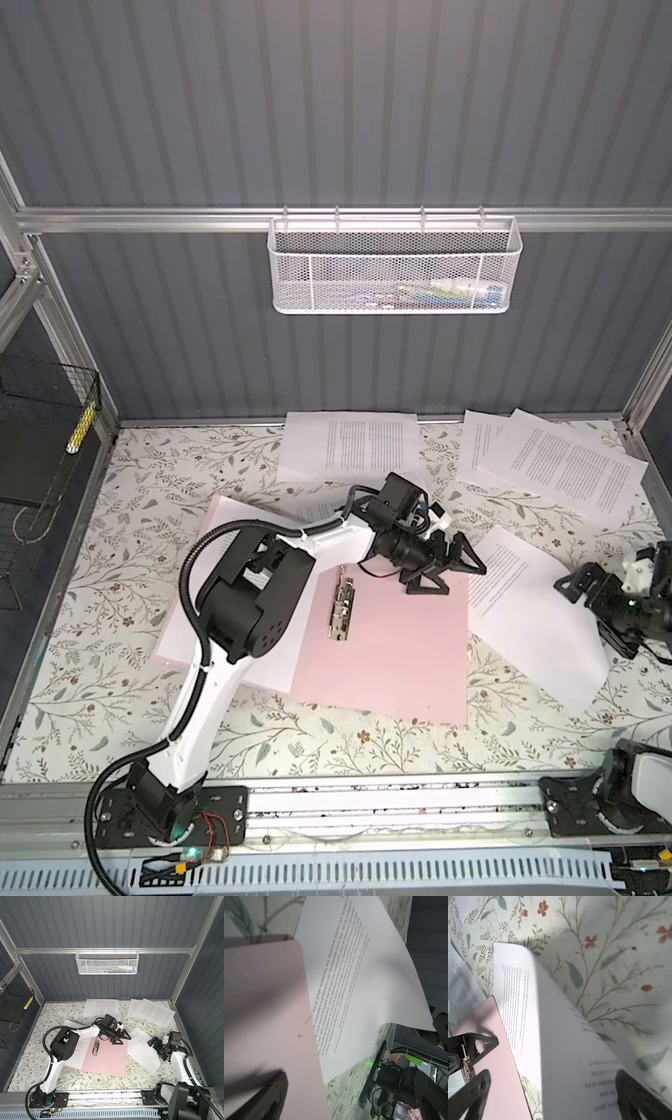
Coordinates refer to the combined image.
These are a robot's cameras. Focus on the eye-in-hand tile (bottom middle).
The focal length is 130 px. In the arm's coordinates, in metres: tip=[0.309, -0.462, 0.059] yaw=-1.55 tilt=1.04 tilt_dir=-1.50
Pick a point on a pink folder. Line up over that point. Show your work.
Pink folder: at (235, 1009)
Spot straight below the gripper: (306, 1056)
Offset right in the image ~ -0.036 m
Offset up in the image ~ 0.058 m
Image right, in the arm's axes = (cos(yaw), sin(yaw)) = (cos(-1.55), sin(-1.55)) = (0.021, -1.000)
Image up, in the arm's axes = (-sin(yaw), cos(yaw)) = (1.000, 0.021)
Move = offset right * image right + offset up * image up = -0.036 * (0.021, -1.000) + 0.058 * (1.000, 0.021) = (0.057, 0.037) m
New position = tip + move = (0.309, -0.462) + (0.057, 0.037) = (0.366, -0.425) m
Distance to move = sqrt(0.057**2 + 0.037**2) = 0.068 m
Already lined up (within 0.02 m)? 0.068 >= 0.02, so no
